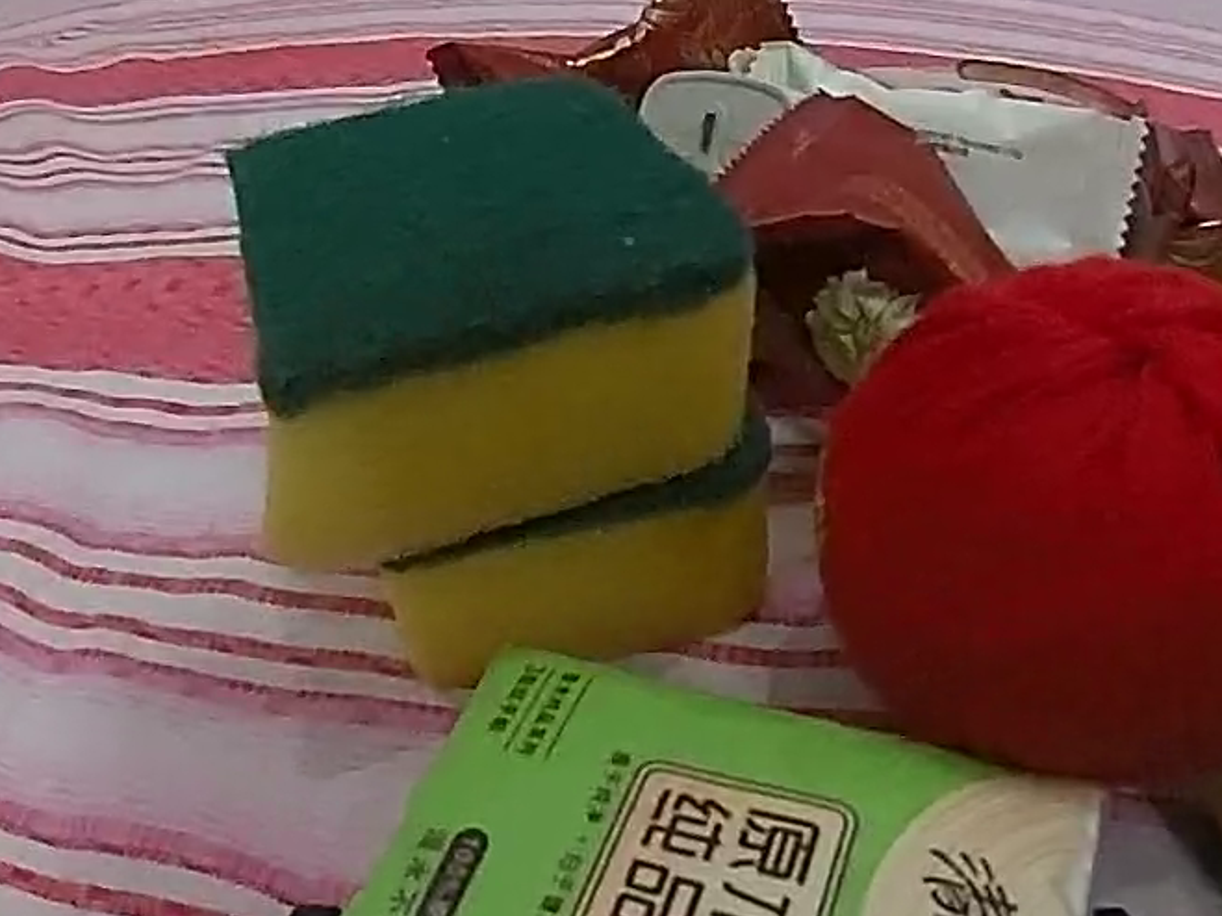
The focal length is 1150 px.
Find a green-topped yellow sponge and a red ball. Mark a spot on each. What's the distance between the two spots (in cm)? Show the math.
Green-topped yellow sponge: pixel (501, 305), depth ≈ 10.3 cm
Red ball: pixel (1078, 547), depth ≈ 9.3 cm
Difference in the image plane ≈ 5.5 cm
Depth difference = 10.3 − 9.3 = 1.0 cm
Distance = √(difference in the image plane² + depth difference²) = √(5.5² + 1.0²) = 5.6 cm
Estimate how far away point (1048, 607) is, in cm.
9.5
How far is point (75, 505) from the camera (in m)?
0.17
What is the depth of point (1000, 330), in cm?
9.9
